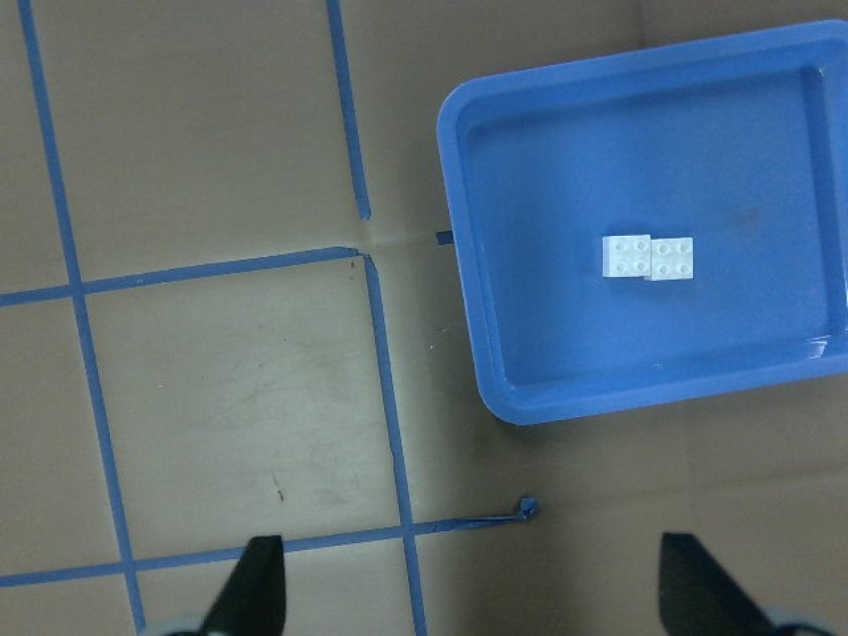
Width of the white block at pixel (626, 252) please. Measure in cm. 3.5 cm
